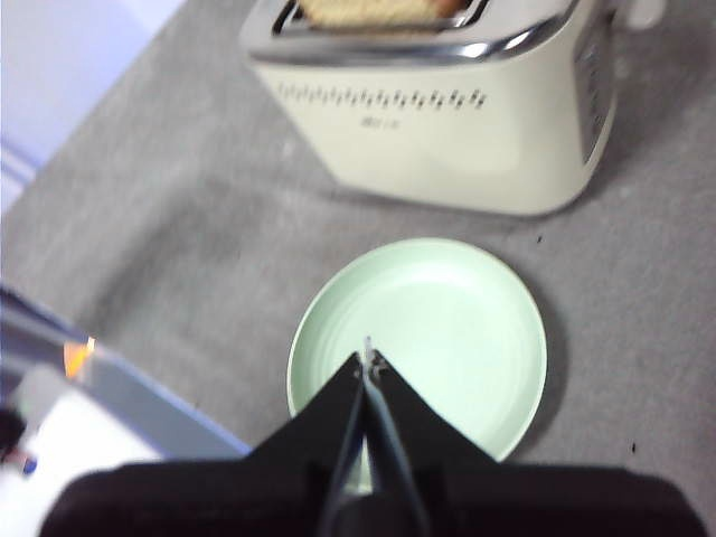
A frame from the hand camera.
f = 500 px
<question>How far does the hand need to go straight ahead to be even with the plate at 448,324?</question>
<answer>24.0 cm</answer>
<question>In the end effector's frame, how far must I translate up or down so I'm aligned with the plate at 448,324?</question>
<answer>11.5 cm down</answer>
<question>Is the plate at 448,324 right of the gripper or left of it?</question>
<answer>Right</answer>
